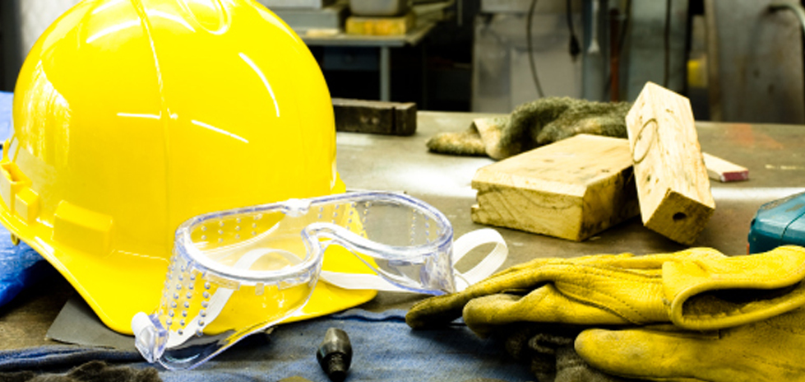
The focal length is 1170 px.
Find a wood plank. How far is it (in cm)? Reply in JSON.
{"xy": [669, 165], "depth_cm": 74.7}
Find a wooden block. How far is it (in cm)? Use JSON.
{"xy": [559, 188], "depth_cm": 77.0}
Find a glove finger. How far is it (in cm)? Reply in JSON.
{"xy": [534, 310], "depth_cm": 57.2}
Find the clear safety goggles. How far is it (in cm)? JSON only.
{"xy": [289, 261], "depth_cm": 63.9}
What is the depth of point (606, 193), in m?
0.788
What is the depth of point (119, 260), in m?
0.637
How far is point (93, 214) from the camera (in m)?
0.636
